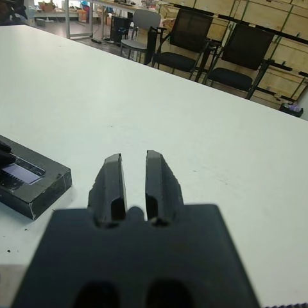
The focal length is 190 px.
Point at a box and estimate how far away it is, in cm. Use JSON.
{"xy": [36, 192], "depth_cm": 17.3}
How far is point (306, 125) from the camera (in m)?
0.475
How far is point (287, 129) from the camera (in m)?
0.435
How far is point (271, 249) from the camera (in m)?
0.197
